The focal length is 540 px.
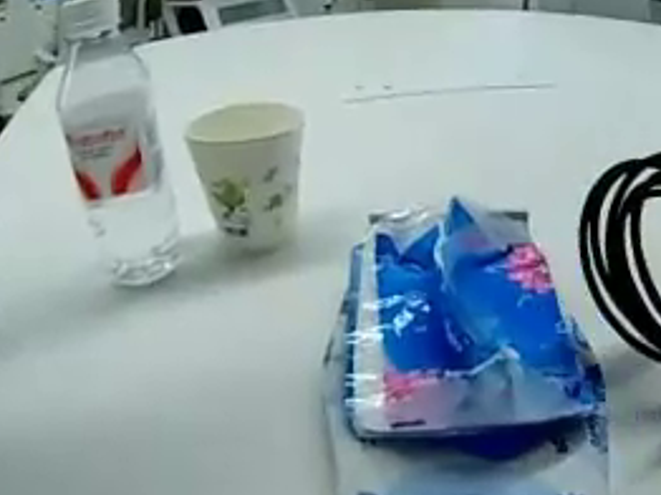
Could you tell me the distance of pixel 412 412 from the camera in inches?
7.83

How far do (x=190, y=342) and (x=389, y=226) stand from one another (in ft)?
0.417

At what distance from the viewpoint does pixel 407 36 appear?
871 millimetres

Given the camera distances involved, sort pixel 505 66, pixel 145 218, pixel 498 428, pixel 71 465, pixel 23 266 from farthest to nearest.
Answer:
pixel 505 66 → pixel 23 266 → pixel 145 218 → pixel 71 465 → pixel 498 428

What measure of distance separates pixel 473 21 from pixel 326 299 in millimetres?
943

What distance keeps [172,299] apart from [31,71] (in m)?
5.040

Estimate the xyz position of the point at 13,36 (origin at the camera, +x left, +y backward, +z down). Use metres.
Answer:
(2.935, -3.988, -1.992)

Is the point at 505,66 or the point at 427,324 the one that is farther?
the point at 505,66

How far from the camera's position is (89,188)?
28.2cm

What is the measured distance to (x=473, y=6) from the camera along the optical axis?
10.556 feet

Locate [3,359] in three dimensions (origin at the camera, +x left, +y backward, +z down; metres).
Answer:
(0.200, -0.274, 0.059)

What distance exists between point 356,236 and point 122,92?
175 millimetres

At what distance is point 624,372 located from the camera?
0.236 meters

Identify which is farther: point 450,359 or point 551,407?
point 450,359

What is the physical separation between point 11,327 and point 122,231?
101 millimetres

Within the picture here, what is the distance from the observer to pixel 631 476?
0.611 feet

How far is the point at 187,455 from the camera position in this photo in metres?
0.216

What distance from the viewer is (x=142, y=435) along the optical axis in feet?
0.744

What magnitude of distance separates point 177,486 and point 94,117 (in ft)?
0.618

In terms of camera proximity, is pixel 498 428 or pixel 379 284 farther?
pixel 379 284

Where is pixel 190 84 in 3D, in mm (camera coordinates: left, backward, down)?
(196, -697, -226)

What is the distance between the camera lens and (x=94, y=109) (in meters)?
0.260

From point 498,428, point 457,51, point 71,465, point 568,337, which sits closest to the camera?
point 498,428
